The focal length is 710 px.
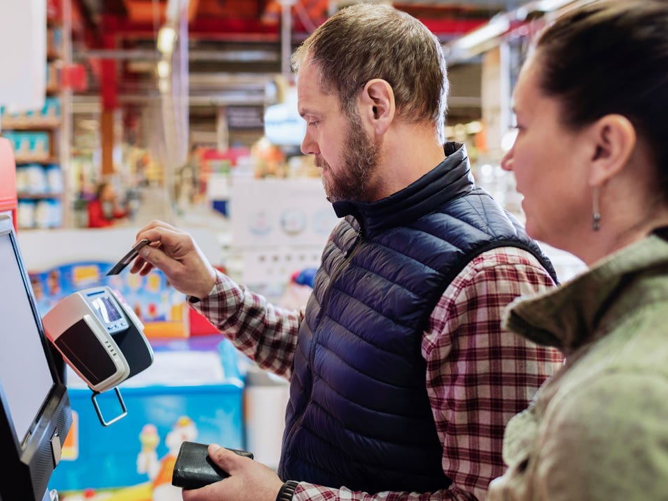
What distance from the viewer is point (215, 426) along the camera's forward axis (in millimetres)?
2934

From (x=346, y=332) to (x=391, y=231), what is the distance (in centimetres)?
23

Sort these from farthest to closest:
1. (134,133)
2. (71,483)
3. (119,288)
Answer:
(134,133) > (119,288) > (71,483)

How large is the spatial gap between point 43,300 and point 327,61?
2442mm

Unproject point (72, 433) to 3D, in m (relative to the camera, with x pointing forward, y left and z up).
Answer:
(2.78, 1.04, -0.73)

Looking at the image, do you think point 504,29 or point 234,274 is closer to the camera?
point 234,274

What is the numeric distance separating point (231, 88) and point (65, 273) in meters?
19.3

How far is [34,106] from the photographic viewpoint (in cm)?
288

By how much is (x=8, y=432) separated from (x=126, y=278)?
2598 mm

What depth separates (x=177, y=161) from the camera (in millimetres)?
11728

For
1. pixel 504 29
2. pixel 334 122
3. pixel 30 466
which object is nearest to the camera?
pixel 30 466

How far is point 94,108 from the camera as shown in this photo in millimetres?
26253

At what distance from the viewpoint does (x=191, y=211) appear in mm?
11885

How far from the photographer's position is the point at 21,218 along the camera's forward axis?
7.93 m

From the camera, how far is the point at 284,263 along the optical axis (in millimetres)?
3869

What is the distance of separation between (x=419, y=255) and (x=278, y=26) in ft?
46.9

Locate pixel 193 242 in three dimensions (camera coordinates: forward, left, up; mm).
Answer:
(1837, 368, 21)

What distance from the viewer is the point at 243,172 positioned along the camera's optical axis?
11.6 metres

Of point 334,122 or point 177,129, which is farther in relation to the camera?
point 177,129

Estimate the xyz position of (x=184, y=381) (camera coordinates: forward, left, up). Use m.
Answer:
(2.95, 0.62, -0.55)

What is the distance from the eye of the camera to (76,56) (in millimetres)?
14833

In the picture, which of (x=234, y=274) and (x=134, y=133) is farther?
(x=134, y=133)

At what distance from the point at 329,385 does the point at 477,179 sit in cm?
921
